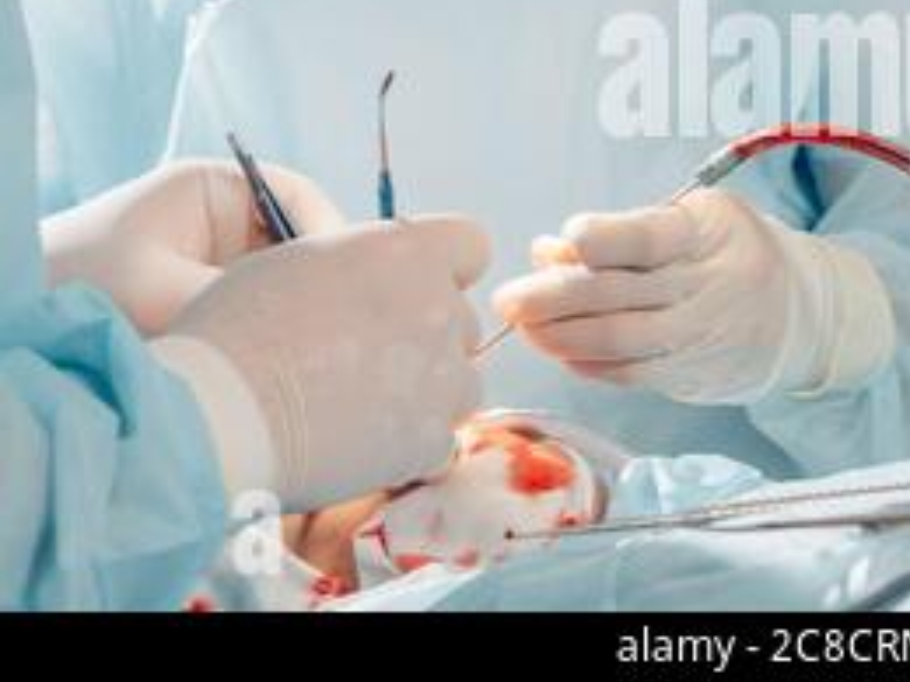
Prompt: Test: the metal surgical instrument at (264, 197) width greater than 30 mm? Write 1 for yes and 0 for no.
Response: 0

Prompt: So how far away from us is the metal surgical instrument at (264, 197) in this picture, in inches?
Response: Approximately 73 in.

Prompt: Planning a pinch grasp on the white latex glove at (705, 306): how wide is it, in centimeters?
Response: Approximately 10 cm.

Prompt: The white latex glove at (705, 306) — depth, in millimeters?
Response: Approximately 1833 mm.

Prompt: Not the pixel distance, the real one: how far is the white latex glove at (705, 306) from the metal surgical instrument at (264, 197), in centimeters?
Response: Approximately 21 cm.

